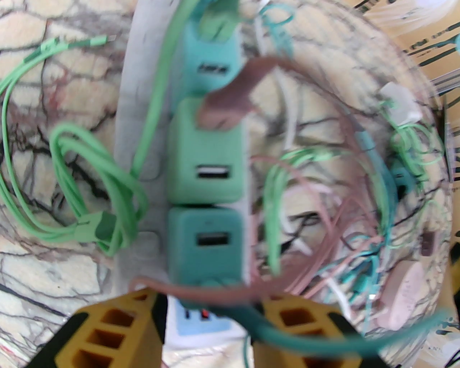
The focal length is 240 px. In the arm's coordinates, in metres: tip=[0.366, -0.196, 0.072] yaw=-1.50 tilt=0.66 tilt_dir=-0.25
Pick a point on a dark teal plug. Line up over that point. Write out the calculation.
Dark teal plug: pixel (206, 244)
Where the gripper would land: (174, 260)
Offset right in the image ≈ 0.002 m
Offset up in the image ≈ 0.020 m
Image right, in the arm's axes = (cos(yaw), sin(yaw)) = (cos(-1.50), sin(-1.50)) = (0.071, -0.997)
Image up, in the arm's axes = (-sin(yaw), cos(yaw)) = (0.997, 0.071)
Move = offset right · image right + offset up · image up = 0.002 · (0.071, -0.997) + 0.020 · (0.997, 0.071) = (0.020, -0.001) m
Target = tip + move = (0.366, -0.196) + (0.020, -0.001) = (0.386, -0.197) m
Length of the move = √(0.020² + (-0.001)²) = 0.02002 m
Lined up before the move (within 0.02 m)? 0.02002 ≥ 0.02, so no
